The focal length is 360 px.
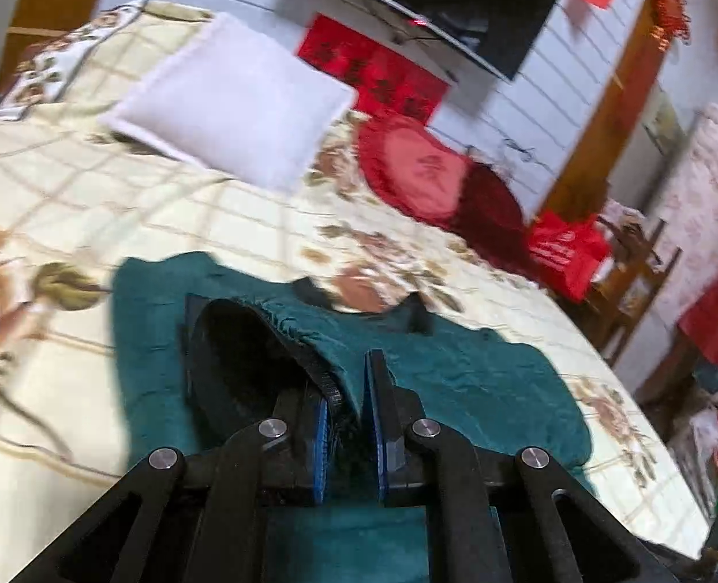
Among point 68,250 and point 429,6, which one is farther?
point 429,6

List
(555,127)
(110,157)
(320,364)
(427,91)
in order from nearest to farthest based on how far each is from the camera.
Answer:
1. (320,364)
2. (110,157)
3. (427,91)
4. (555,127)

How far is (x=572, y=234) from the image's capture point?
1254mm

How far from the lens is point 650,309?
1.22 meters

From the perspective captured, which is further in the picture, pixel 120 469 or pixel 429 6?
pixel 429 6

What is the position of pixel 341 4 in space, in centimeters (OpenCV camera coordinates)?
(-4.1, -80.3, 75.7)

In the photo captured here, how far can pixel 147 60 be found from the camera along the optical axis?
1.703ft

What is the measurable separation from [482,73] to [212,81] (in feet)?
2.92

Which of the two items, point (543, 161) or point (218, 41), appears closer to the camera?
point (218, 41)

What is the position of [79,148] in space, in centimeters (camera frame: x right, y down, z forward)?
(-41.9, -21.1, 37.9)

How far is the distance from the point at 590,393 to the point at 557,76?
115.2cm

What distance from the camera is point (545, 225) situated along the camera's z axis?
136.2cm

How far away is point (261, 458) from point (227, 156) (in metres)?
0.60

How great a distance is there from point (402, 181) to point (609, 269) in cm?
94.1

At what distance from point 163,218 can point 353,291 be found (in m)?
0.25

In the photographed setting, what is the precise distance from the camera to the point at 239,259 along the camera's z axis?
0.38m

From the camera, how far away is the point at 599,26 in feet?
2.91

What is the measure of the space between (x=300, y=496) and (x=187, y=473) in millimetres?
24

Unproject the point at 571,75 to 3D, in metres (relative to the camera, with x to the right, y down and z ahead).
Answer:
(0.845, -0.830, 1.017)

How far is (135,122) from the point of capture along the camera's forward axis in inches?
18.44

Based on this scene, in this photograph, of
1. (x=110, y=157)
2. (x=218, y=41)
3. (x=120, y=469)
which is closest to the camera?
(x=120, y=469)

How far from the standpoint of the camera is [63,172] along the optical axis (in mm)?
319

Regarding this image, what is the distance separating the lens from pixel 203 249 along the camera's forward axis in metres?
0.36
